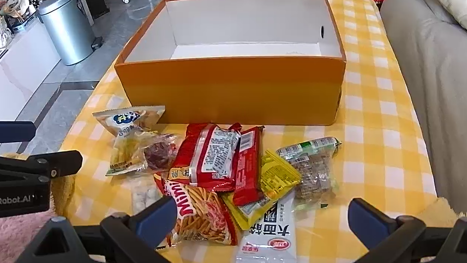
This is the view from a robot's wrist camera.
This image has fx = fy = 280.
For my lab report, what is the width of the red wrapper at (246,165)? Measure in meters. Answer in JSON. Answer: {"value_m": 0.028}
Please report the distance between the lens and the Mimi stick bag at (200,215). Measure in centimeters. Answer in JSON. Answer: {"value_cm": 26.3}
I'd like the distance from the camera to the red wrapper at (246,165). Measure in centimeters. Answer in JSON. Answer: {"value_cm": 31.3}
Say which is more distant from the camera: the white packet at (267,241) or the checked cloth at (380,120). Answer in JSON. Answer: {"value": "checked cloth"}
